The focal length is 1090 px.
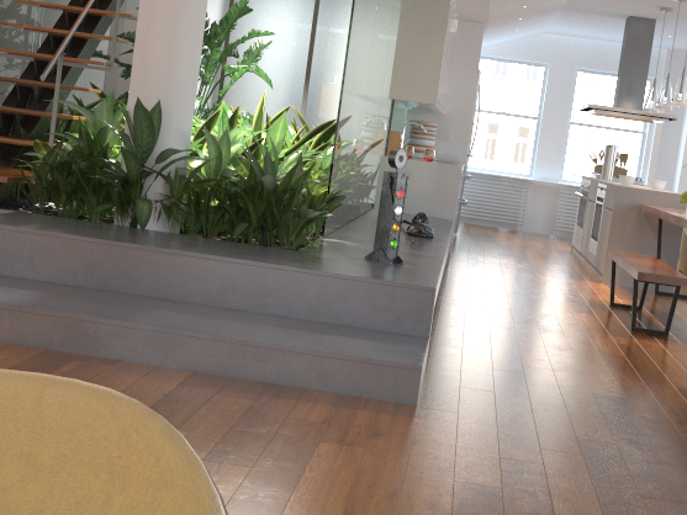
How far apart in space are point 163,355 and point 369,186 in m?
4.42

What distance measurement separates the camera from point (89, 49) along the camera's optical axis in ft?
22.8

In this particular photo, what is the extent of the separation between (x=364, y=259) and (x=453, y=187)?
3.69m

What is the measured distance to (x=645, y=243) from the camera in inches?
354

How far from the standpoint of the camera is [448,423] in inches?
154

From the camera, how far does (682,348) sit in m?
6.24

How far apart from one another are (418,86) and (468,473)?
19.3 feet

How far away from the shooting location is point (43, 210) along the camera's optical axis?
18.7ft

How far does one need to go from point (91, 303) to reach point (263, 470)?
1.61 meters

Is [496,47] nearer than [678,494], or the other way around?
[678,494]

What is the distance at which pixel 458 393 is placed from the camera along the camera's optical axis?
14.4ft

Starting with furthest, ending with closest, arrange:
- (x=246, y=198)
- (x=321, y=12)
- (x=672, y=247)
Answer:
(x=321, y=12) → (x=672, y=247) → (x=246, y=198)

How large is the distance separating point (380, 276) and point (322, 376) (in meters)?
0.78

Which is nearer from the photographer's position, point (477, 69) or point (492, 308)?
point (492, 308)

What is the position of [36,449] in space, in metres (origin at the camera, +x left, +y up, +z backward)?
(0.26, -0.16, -0.95)

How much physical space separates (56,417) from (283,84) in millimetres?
8851

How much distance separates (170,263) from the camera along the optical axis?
4.78m

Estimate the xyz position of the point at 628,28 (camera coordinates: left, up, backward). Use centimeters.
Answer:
(-291, 233, -1095)

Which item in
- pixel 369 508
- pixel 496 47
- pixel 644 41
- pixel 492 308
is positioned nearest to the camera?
pixel 369 508

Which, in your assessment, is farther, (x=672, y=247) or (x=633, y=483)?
(x=672, y=247)

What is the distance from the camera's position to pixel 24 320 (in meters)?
4.26

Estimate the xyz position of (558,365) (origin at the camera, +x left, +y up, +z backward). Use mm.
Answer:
(-1035, -520, -5245)

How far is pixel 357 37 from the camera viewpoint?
6298 mm
